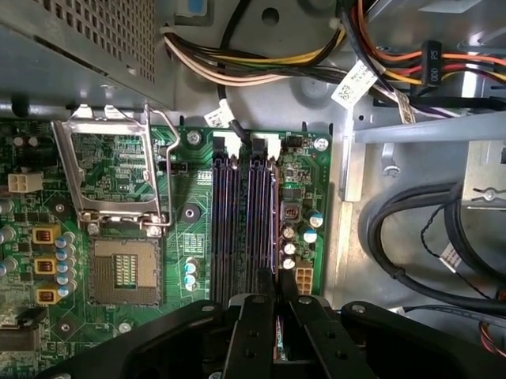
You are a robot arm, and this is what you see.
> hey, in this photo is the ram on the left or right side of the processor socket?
Right.
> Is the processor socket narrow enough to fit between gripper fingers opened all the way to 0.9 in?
No.
